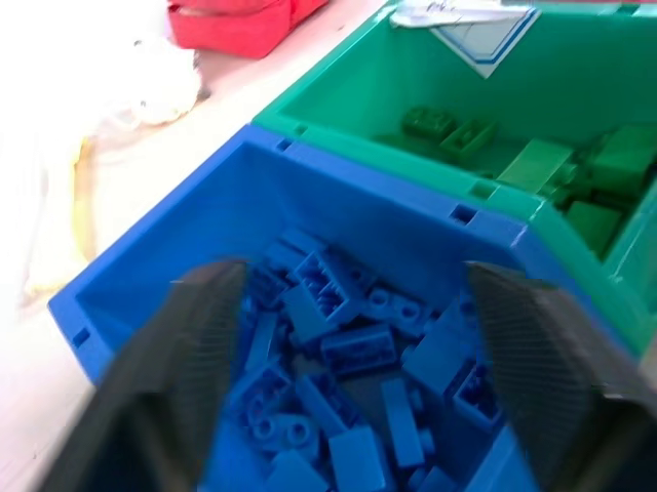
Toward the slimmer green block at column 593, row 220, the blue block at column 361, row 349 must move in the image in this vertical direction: up.
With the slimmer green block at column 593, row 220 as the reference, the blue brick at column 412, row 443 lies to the left in the picture.
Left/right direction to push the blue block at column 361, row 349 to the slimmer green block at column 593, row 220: right.
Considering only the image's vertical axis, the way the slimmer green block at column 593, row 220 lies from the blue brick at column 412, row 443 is up.
